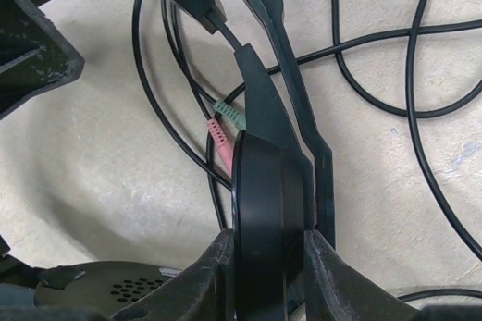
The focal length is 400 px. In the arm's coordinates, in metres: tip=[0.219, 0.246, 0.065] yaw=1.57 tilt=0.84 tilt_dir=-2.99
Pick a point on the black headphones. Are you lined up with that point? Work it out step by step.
Black headphones: at (282, 189)
Going straight down, the gripper lands at: (270, 237)
Error right in the image ≈ 0.006 m
Error up in the image ≈ 0.019 m
Image right, in the arm's axes = (cos(yaw), sin(yaw)) = (cos(1.57), sin(1.57)) = (0.001, 1.000)
Image up, in the arm's axes = (-sin(yaw), cos(yaw)) = (-1.000, 0.001)
Move = error right × image right + error up × image up = 0.006 × (0.001, 1.000) + 0.019 × (-1.000, 0.001) = (-0.019, 0.006) m
Target = tip + move = (0.219, 0.246) + (-0.019, 0.006) = (0.200, 0.252) m
Length of the move = √((-0.019)² + 0.006²) = 0.01992 m
Lined up (within 0.02 m)? 0.01992 < 0.02, so yes
